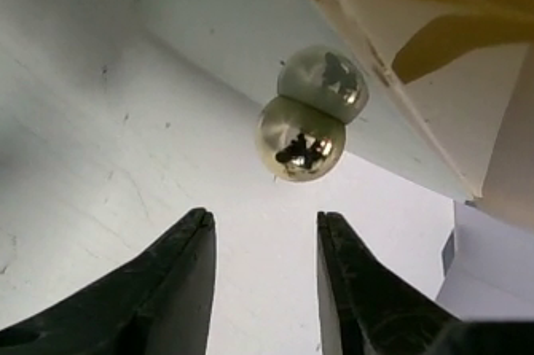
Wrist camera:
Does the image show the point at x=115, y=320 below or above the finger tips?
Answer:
Below.
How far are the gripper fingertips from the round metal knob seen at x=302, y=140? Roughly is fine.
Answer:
2 cm.
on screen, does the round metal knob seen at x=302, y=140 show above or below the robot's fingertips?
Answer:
Above.
